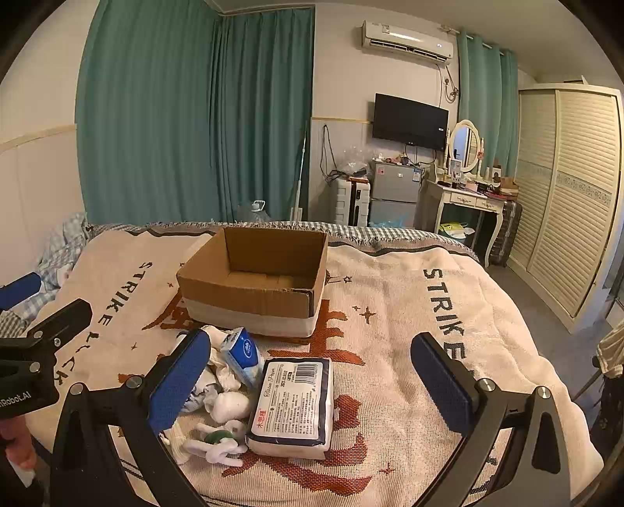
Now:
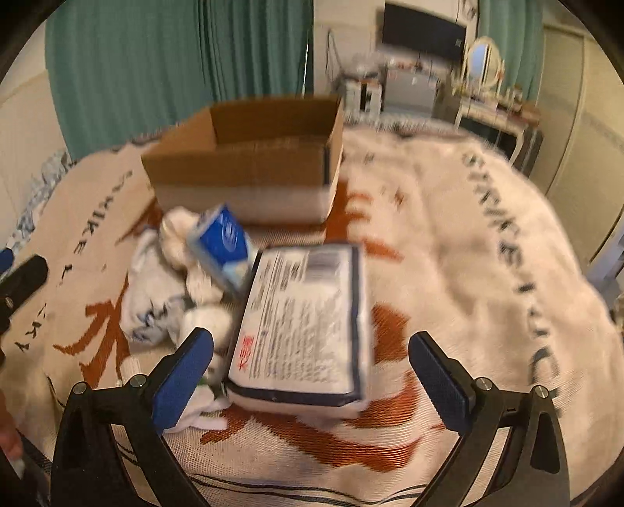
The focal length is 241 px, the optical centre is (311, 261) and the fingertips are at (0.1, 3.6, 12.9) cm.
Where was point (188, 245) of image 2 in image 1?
[222, 354]
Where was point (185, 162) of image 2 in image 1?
[214, 290]
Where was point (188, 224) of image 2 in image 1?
[219, 339]
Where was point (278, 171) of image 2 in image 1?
[279, 307]
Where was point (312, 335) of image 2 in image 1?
[298, 411]
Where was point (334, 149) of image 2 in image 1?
[318, 288]
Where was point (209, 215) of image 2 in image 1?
[234, 335]
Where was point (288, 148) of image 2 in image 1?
[285, 290]
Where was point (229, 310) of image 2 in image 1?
[246, 394]
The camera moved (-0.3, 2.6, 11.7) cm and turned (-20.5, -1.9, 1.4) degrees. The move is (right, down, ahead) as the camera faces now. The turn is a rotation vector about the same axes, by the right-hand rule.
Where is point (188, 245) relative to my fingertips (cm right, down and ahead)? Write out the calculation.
Match in image 1: (222, 354)
Lens distortion: large, but it mostly cancels out here
With the camera's turn undone = (222, 354) rotated by (20.5, 1.9, -1.4) degrees = (238, 265)
Parallax in x = 238 − 188 = 50 px
Pixels from centre = 238 − 311 = -73 px
Depth = (focal length × move right − pixels from centre × move ahead) ÷ parallax = (241 × (-0.3) − (-73) × 11.7) ÷ 50 = (-72.3 − (-854.1)) ÷ 50 = 781.8 ÷ 50 = 15.6 cm
Right of the camera ≈ -8.7 cm
Down from the camera ≈ -1.2 cm
Offset = (right, down, depth) − fingertips = (-8.7, -1.2, 15.6) − (0.1, 3.6, 12.9) = (-8.8, -4.8, 2.7) cm
Between the fingers? no
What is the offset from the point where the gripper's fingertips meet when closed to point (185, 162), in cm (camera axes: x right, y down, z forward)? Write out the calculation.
Match in image 1: (214, 290)
Lens distortion: too large to triangulate
Estimated depth ≈ 20.1 cm
Right of the camera ≈ -12.5 cm
Down from the camera ≈ -9.8 cm
Offset = (right, down, depth) − fingertips = (-12.5, -9.8, 20.1) − (0.1, 3.6, 12.9) = (-12.6, -13.4, 7.2) cm
Between the fingers? no
